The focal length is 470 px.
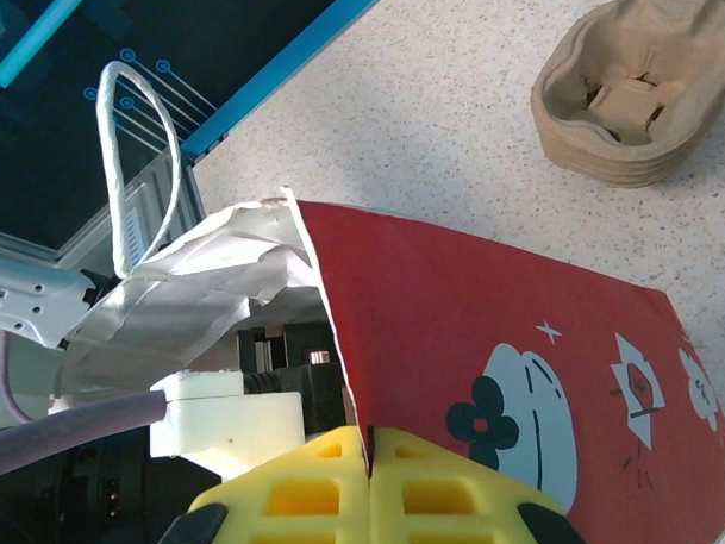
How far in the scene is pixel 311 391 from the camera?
147mm

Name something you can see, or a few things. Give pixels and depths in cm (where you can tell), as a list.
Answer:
- pulp cup carrier [630,95]: 33.3 cm
- white loop handle [114,191]

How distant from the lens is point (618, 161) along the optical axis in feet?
0.96

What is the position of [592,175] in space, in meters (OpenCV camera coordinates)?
(0.164, -0.069, 0.332)

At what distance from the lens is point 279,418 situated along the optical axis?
107 mm

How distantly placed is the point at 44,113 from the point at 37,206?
0.17m

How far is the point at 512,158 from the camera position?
1.384 ft

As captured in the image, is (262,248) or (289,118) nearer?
(262,248)

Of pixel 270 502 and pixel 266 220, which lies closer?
pixel 270 502

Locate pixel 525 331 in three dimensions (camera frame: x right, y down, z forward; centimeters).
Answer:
(5.0, 1.8, 14.2)

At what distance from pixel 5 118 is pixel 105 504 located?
0.64 metres

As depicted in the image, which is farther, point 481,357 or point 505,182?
point 505,182

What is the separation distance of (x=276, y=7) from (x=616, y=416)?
642mm

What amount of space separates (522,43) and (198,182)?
439 mm

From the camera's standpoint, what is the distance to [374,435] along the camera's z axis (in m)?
0.08

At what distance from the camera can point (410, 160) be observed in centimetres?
47.8

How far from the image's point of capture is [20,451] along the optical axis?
7.8 centimetres

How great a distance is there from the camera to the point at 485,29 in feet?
1.59
